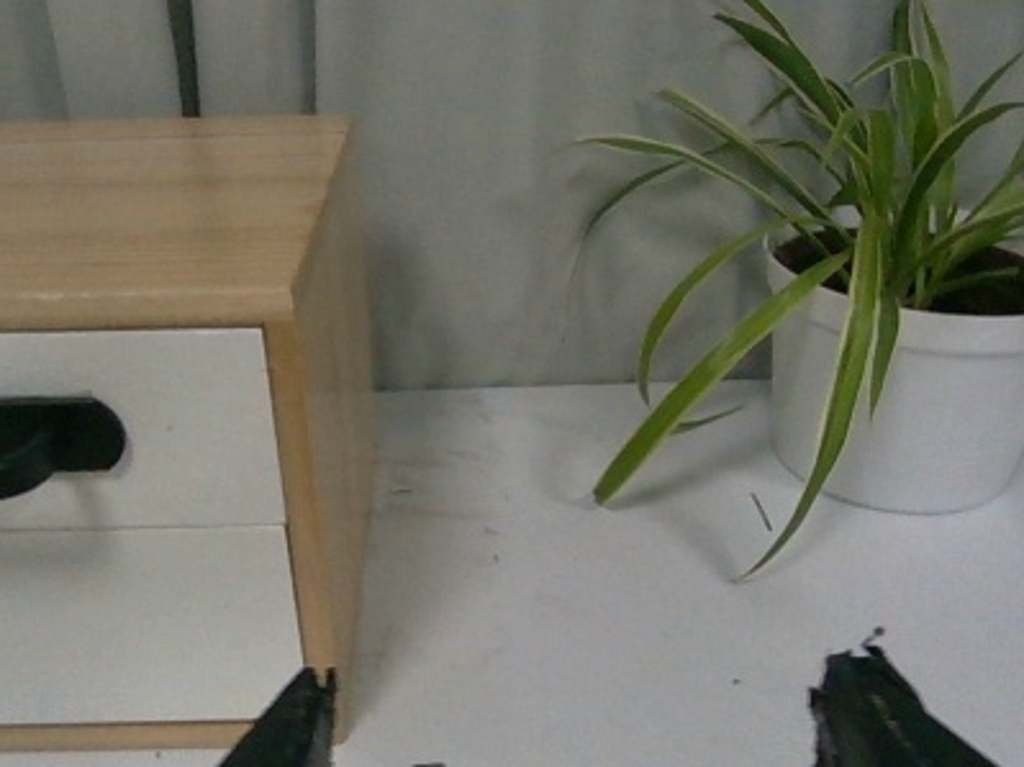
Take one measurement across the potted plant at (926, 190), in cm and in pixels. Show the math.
Physical size ≈ 27.1 cm
Opposite edges: (924, 508), (928, 7)
Apparent size = √((928 − 924)² + (508 − 7)²) = 501 px
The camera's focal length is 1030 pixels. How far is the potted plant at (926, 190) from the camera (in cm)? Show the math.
Distance = focal length × physical size / apparent size = 1030 × 27.1 / 501 = 55.7 cm
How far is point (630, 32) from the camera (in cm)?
57.6
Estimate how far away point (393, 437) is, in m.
0.664
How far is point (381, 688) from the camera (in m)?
0.469
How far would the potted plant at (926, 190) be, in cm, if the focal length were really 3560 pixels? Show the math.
Distance = focal length × physical size / apparent size = 3560 × 27.1 / 501 = 192.6 cm
